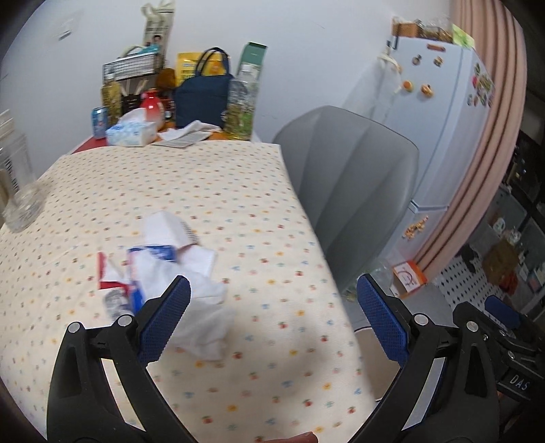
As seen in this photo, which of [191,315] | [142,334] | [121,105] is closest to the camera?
[142,334]

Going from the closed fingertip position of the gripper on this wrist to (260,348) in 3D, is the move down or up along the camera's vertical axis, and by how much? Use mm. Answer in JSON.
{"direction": "down", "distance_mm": 89}

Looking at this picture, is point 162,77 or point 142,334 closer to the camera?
point 142,334

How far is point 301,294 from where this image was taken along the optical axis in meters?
0.228

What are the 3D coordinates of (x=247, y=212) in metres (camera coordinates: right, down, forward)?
(-0.040, -0.009, 0.328)

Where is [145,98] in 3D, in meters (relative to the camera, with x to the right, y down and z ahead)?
(-0.408, -0.385, 0.505)

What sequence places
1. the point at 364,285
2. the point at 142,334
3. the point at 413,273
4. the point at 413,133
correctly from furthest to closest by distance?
the point at 413,273 > the point at 413,133 > the point at 364,285 > the point at 142,334

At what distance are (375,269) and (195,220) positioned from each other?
949mm

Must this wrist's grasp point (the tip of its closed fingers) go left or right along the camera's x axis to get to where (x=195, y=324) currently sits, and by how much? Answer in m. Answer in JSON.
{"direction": "left", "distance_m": 0.069}

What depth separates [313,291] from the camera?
0.234 meters

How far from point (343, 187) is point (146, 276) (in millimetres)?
558

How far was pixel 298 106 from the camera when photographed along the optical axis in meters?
0.961

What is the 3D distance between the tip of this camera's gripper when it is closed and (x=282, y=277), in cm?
11.9

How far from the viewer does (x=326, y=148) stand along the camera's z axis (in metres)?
0.615

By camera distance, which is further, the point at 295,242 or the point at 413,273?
the point at 413,273

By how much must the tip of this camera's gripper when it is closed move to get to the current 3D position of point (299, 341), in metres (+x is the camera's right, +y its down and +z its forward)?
(0.028, 0.088, 0.052)

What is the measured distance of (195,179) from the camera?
0.378m

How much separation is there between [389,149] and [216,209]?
463 millimetres

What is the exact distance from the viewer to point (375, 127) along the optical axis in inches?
21.02

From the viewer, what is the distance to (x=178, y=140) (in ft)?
1.703

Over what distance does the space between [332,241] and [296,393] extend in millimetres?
524

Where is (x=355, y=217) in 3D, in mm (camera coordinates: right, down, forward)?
(230, -2, 550)

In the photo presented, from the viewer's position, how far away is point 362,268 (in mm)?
487

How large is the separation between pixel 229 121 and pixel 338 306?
55.5cm

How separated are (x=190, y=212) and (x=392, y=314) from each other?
0.975 ft

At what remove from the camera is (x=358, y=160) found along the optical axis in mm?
555
